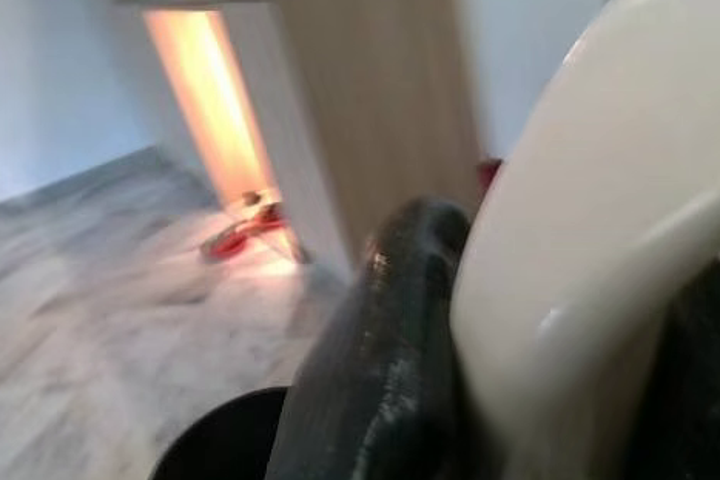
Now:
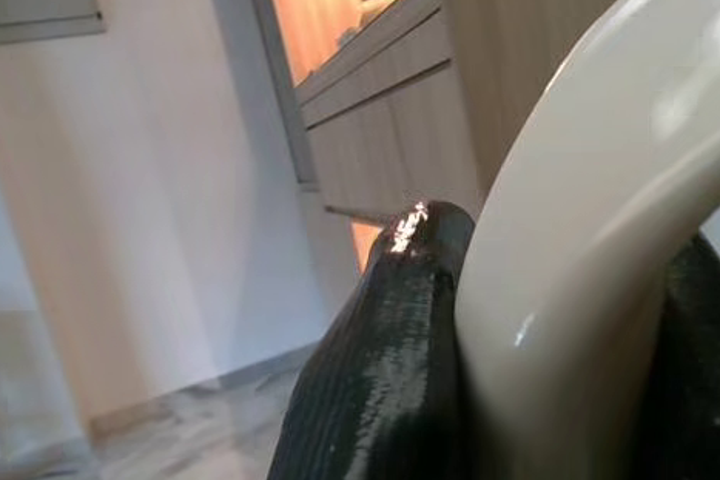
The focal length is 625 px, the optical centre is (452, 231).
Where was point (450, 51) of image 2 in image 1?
out of view
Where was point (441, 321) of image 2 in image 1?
on the gripper
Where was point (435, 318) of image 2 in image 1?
on the gripper
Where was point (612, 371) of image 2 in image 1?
on the gripper
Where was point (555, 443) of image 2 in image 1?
on the gripper
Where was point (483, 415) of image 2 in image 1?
on the gripper
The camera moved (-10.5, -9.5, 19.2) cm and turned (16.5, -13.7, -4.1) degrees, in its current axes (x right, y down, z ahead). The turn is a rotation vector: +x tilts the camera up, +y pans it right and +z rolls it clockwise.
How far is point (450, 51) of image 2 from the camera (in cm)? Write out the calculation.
Match in image 1: out of view, so can't triangulate
Estimated depth ≈ 103.7 cm
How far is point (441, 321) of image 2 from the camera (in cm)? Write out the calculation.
Match in image 1: it moves with the camera, so can't triangulate
Estimated depth ≈ 6.5 cm
